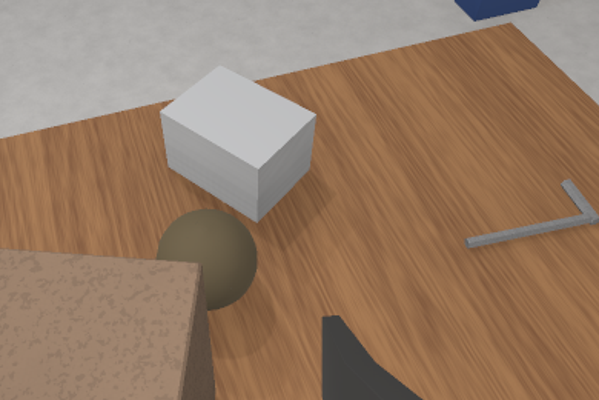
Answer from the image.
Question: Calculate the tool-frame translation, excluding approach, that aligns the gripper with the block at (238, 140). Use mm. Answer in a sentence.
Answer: 28 millimetres to the right and 36 millimetres up should do it.

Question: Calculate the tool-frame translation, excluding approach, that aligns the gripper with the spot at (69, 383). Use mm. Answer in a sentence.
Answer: 19 millimetres to the left and 7 millimetres down should do it.

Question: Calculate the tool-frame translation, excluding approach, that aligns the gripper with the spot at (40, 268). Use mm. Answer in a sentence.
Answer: 32 millimetres to the left and 13 millimetres up should do it.

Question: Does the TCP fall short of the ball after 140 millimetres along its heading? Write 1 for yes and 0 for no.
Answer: 0

